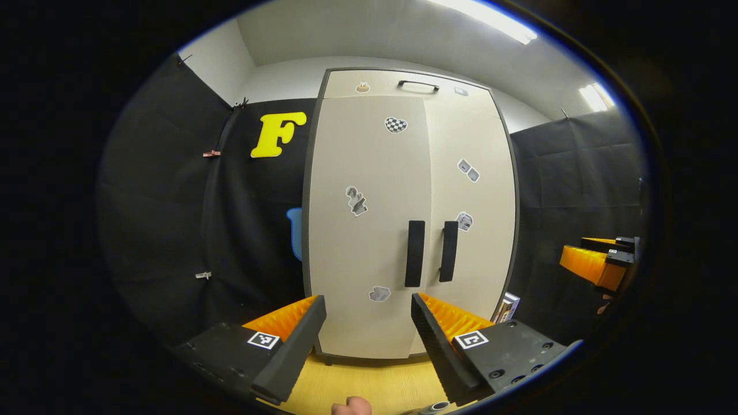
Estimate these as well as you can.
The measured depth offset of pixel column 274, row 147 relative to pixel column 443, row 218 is 49 cm.
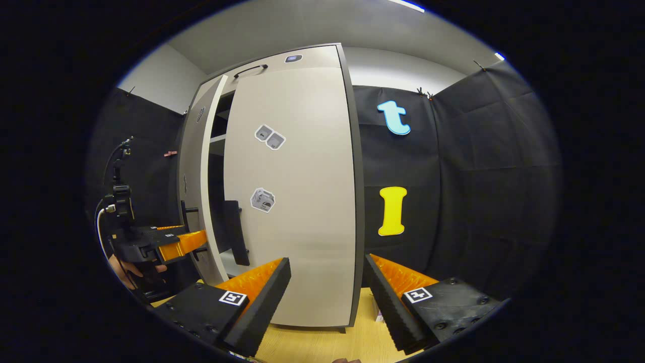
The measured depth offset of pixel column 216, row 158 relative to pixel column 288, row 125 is 22 cm.
